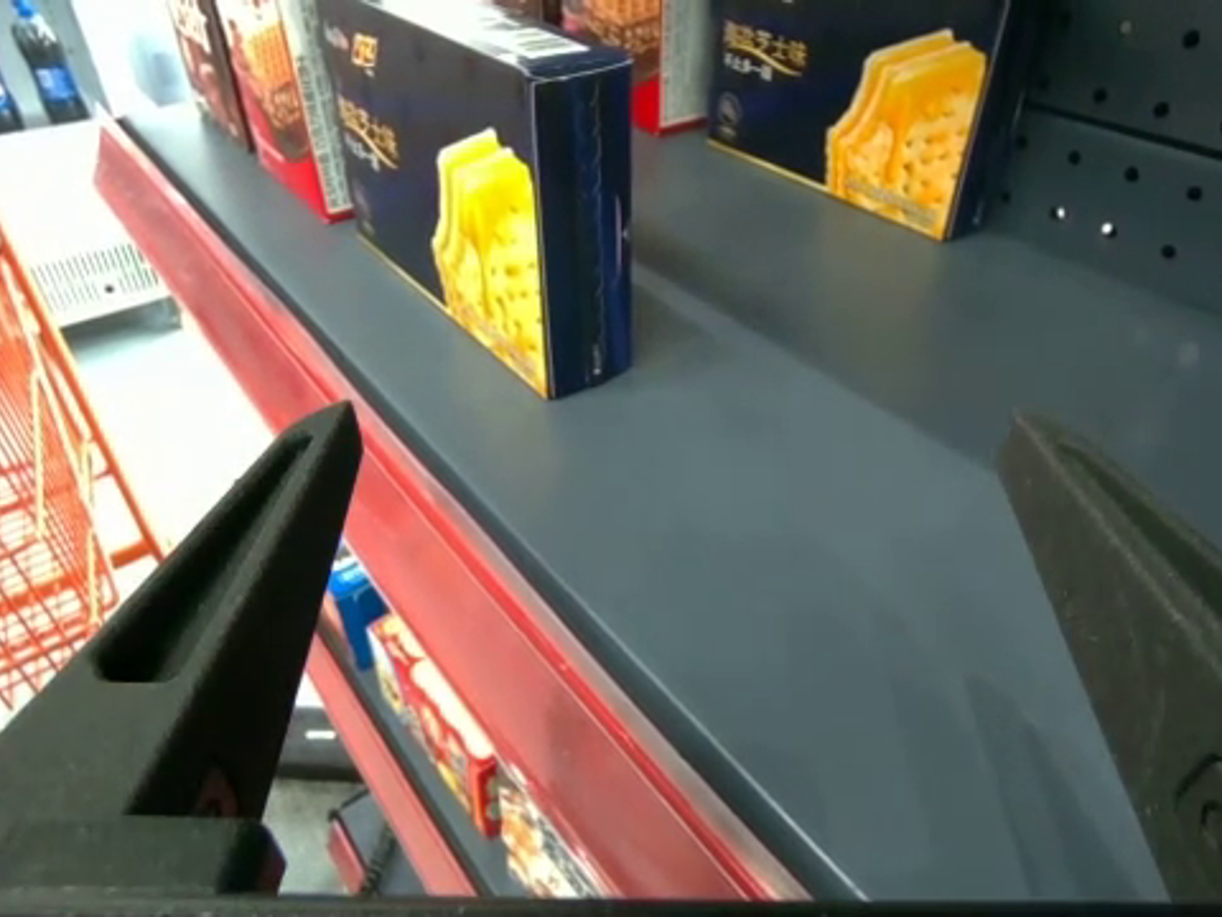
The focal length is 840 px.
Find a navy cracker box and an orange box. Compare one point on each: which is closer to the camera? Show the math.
Navy cracker box: at (869, 87), depth ≈ 39.4 cm
Orange box: at (444, 734), depth ≈ 50.7 cm
Depths: 39.4 < 50.7
Closer to the camera: navy cracker box
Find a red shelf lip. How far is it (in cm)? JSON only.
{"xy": [670, 849], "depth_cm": 18.7}
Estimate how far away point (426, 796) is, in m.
0.54
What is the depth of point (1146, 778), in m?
0.09
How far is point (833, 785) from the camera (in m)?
0.19
